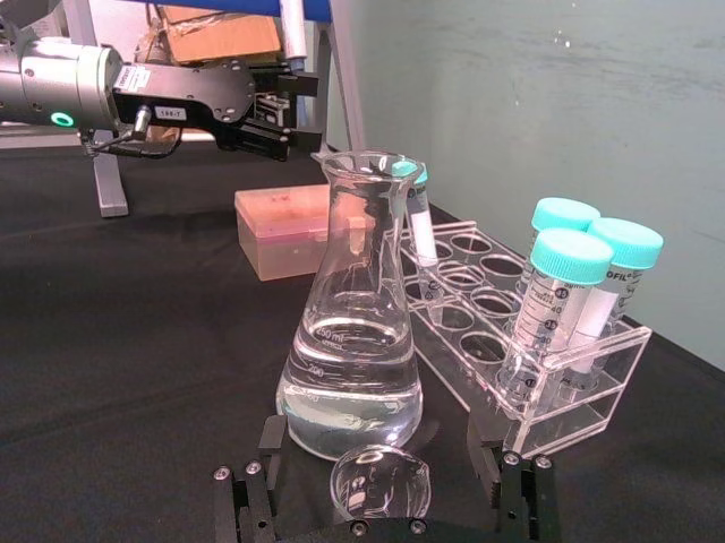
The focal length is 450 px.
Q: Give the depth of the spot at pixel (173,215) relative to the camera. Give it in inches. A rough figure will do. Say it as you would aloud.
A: nineteen inches
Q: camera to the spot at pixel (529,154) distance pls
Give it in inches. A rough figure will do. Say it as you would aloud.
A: thirty-four inches
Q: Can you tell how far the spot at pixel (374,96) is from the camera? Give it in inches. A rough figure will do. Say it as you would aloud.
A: fifty-two inches
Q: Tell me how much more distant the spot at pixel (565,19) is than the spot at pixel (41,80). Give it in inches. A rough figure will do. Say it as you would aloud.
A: eighteen inches
